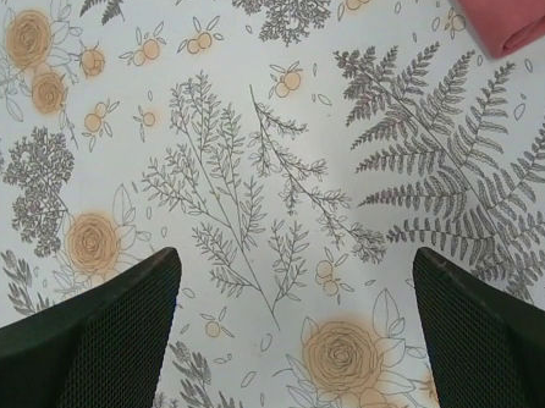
Q1. Tell me if point (122, 93) is farther away than point (335, 402).
A1. yes

Q2. Less than 0.6 m from the camera: is that where point (356, 153) is?
A2. yes

Q3. Estimate the distance that separates point (495, 20) and point (523, 335).
A3. approx 0.18 m

Q4. I'm checking: point (523, 335) further than 0.05 m from the camera?
A4. yes

Q5. When you look at this photo, can you tell me which of the two, point (298, 235) or point (495, 20), is positioned farther away from the camera that took it?
A5. Point (298, 235) is the farther one.

Q6. What's the depth to point (343, 26)?
A6. Depth: 0.25 m.

Q7. Estimate, in the real 3D scene, the distance from point (122, 93) to point (356, 153).
A7. It comes to 0.15 m.

Q8. Next, the distance between point (335, 402) and point (298, 235).
A8. Just about 0.09 m.

